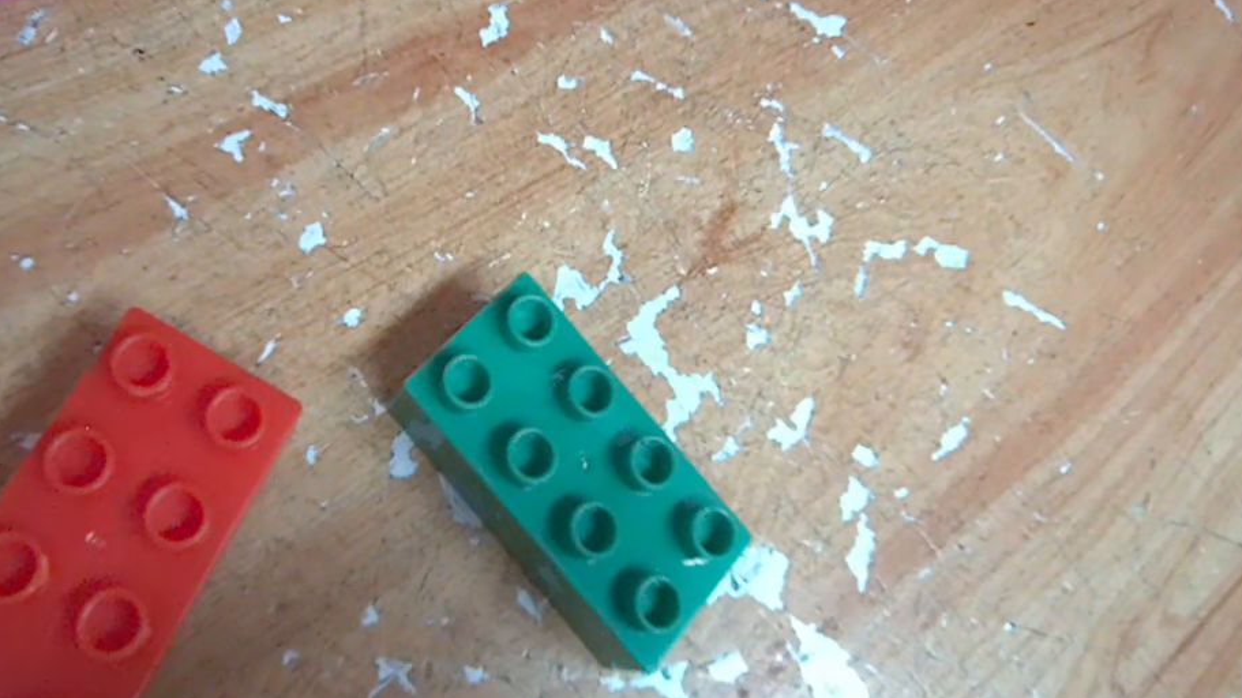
Which is horizontally closer to the left edge of the image, the red brick at (81, 547) or the green brick at (574, 473)? the red brick
To look directly at the red brick at (81, 547), should a person sharing the camera's viewpoint turn left or right? left
